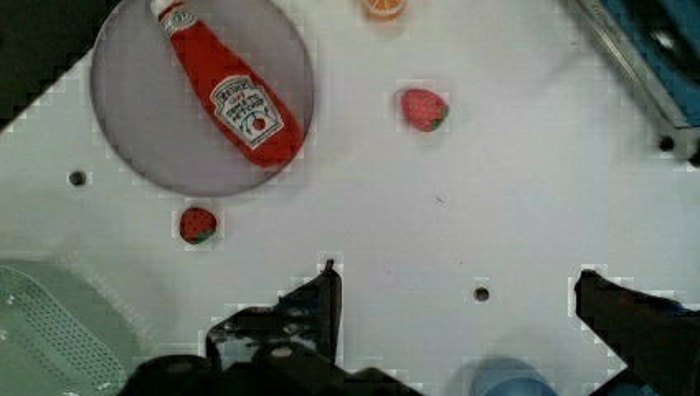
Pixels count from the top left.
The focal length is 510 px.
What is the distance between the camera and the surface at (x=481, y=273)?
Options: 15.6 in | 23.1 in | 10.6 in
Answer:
23.1 in
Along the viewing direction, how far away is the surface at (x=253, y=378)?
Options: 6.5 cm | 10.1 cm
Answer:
10.1 cm
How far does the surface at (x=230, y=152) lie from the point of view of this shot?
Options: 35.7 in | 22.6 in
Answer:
22.6 in
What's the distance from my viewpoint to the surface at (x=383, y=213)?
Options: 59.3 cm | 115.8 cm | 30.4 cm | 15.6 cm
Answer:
59.3 cm
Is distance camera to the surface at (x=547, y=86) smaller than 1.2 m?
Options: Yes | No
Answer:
Yes
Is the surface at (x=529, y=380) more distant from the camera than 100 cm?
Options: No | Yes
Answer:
No
